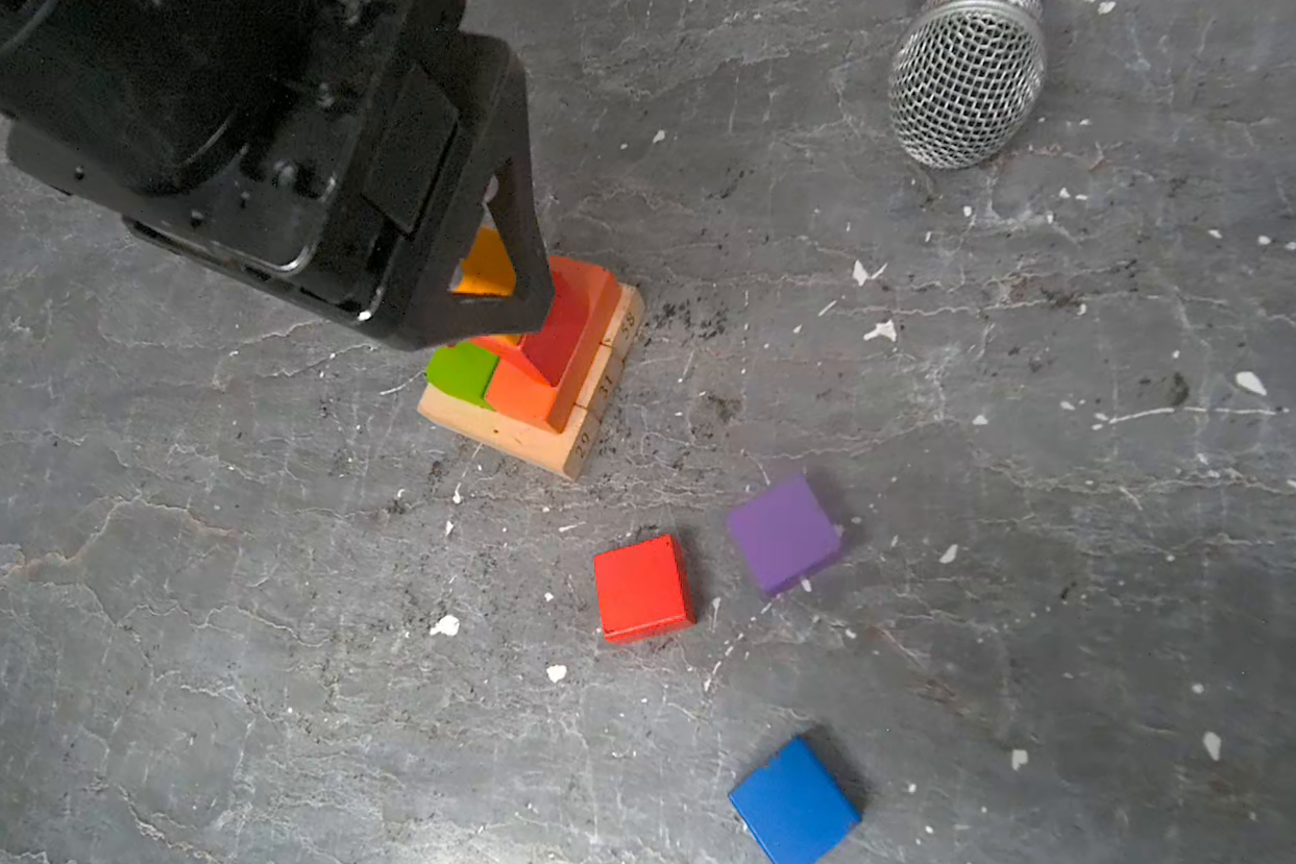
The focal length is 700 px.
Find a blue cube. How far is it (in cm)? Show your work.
Position in the image: (797, 807)
Opposite edges: (754, 838), (835, 780)
Size in pixels = √((835 − 754)² + (838 − 780)²) = 100 px
Physical size ≈ 3.0 cm
Distance = focal length × physical size ÷ size in pixels = 700 × 3.0 ÷ 100 = 21.0 cm
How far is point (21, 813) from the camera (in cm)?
32.5
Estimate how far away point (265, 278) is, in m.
0.144
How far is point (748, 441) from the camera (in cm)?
26.1
